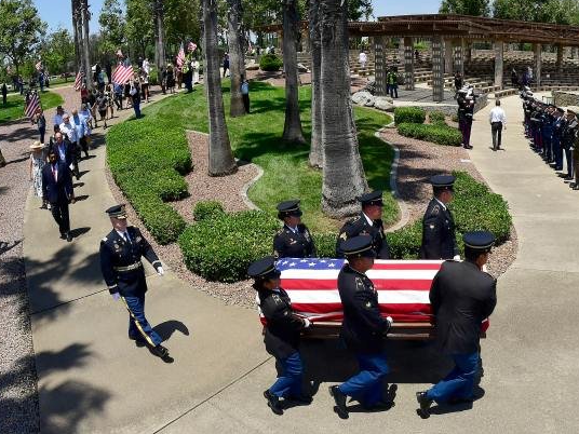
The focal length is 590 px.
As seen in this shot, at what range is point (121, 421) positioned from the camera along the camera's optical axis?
6.07 metres

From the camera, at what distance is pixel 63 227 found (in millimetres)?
11430

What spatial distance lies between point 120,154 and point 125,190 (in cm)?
276

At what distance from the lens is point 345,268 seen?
5.65m

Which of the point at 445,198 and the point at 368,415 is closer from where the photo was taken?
the point at 368,415

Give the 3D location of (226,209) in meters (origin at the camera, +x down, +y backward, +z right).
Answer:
(-0.15, -12.69, -1.37)

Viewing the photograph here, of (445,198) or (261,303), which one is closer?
(261,303)

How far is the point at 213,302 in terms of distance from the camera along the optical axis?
8.68 meters

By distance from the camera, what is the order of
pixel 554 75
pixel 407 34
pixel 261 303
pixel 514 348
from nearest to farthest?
1. pixel 261 303
2. pixel 514 348
3. pixel 407 34
4. pixel 554 75

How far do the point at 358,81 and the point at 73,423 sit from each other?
33116 mm

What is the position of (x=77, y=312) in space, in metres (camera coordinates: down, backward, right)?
(1.41, -8.57, -3.12)

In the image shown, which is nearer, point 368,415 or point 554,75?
point 368,415

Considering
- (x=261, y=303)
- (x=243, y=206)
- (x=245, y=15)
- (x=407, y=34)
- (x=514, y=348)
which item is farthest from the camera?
(x=245, y=15)

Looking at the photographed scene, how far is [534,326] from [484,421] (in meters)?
2.16

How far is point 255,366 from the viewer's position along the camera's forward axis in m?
6.94

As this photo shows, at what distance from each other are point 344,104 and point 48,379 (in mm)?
7171

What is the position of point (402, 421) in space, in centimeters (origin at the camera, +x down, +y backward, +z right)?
(200, -579, 110)

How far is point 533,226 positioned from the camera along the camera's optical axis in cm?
1134

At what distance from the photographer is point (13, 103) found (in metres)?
35.1

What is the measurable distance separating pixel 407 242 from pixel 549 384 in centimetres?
366

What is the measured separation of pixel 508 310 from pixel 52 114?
81.7 feet

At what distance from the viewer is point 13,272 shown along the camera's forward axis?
10.1 metres

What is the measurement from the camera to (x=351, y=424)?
229 inches
